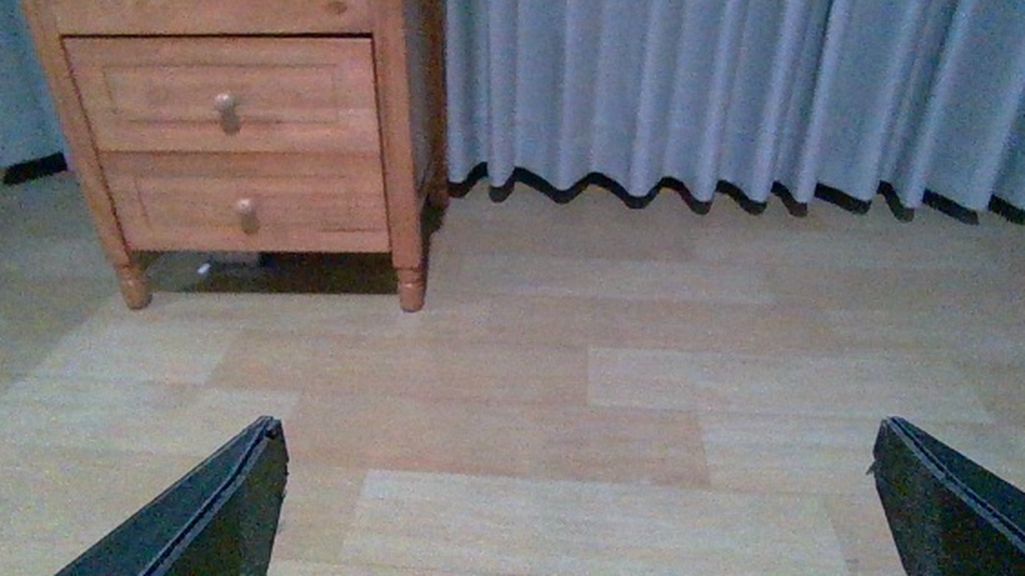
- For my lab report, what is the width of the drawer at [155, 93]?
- 13.7 cm
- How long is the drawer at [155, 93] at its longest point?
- 36.8 cm
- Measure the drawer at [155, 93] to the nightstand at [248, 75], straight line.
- 12.1 cm
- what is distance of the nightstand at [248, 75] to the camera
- 87.1 cm
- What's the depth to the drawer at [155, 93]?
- 88.2 cm
